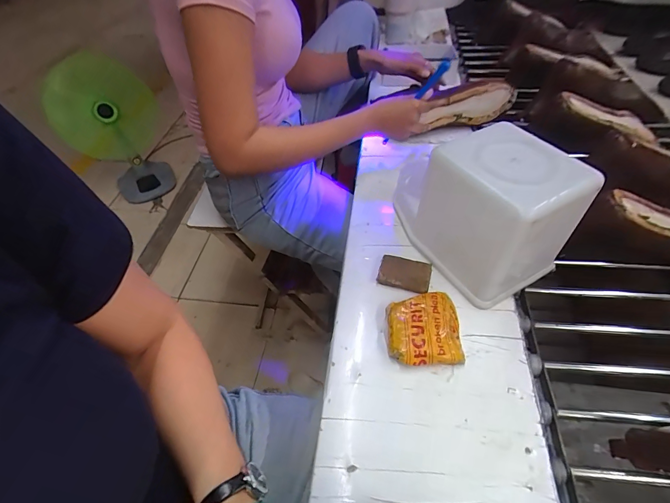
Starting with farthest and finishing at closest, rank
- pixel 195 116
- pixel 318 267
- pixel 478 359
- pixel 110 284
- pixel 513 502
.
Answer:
pixel 318 267 → pixel 195 116 → pixel 478 359 → pixel 513 502 → pixel 110 284

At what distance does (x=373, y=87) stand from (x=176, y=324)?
2.661 ft

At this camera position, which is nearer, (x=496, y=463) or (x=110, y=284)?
(x=110, y=284)

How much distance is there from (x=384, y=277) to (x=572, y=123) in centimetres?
49.4

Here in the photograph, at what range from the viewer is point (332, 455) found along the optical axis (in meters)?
0.36

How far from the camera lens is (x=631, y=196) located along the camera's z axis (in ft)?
1.56

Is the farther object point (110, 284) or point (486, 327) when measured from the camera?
point (486, 327)

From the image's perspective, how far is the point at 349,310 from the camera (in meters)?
0.47

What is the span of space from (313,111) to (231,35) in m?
0.43

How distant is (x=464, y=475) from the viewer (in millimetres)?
343

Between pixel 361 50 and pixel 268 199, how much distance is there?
36.7 cm

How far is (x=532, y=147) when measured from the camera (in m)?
0.41

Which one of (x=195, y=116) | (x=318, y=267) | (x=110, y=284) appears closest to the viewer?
(x=110, y=284)

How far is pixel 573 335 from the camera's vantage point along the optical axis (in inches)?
19.78

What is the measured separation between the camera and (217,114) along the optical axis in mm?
516

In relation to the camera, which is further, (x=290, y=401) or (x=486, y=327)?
(x=290, y=401)

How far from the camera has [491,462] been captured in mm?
349

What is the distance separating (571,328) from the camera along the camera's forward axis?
47.8cm

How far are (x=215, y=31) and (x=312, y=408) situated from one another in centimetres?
51.4

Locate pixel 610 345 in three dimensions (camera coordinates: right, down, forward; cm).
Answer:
(39.7, 13.5, 50.9)

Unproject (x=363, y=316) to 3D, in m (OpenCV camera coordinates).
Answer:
(0.038, 0.085, 0.459)

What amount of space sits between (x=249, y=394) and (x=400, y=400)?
0.22 metres

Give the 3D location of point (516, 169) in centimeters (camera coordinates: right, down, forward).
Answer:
(19.9, -9.0, 38.7)
